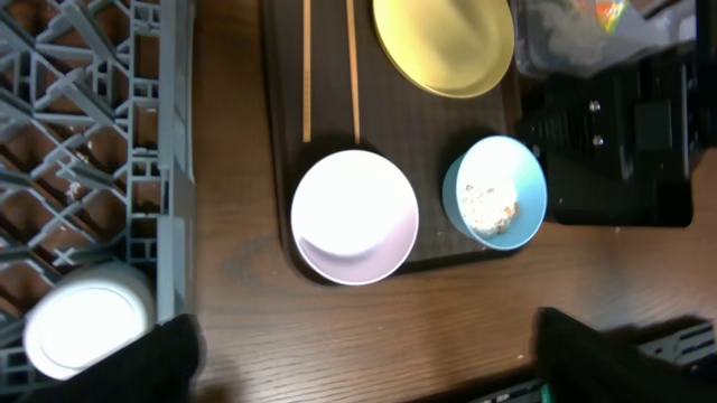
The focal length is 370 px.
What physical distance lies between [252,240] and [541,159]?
13.28 inches

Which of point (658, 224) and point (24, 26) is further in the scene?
point (658, 224)

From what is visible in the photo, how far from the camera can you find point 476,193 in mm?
411

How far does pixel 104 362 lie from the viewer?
0.07 metres

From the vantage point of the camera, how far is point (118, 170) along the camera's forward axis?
0.29 meters

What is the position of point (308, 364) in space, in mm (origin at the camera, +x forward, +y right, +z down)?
(349, -50, 156)

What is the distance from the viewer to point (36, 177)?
28.0 cm

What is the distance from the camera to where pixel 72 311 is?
206 mm

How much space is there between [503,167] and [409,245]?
160 millimetres

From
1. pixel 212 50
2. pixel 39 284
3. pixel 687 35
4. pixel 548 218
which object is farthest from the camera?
pixel 687 35

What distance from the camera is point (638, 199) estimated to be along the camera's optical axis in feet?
1.71

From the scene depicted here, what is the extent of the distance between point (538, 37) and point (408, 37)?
18.4cm

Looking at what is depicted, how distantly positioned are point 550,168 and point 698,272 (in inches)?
12.81

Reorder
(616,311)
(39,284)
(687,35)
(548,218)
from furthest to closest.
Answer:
(687,35)
(616,311)
(548,218)
(39,284)

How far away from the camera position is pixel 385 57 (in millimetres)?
398

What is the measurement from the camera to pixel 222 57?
0.34 m

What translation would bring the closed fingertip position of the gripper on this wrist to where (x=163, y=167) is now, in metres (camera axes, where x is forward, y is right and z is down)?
(0.134, -0.124, -0.056)

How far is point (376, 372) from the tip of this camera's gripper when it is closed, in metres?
0.31

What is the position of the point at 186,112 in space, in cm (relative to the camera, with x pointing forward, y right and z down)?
(29.1, -14.0, -7.2)

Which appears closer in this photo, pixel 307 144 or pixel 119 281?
pixel 119 281

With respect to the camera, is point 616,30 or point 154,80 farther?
point 616,30

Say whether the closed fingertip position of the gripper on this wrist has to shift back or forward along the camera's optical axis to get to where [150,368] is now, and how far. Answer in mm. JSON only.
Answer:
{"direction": "back", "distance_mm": 21}

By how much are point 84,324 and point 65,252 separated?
111 mm

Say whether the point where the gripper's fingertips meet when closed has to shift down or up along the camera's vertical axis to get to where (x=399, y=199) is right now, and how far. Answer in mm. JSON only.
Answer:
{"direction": "up", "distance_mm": 36}

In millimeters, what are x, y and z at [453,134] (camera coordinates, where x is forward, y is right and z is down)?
(421, 107, -78)

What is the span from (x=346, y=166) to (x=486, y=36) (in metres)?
0.26

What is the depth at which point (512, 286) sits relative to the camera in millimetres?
436
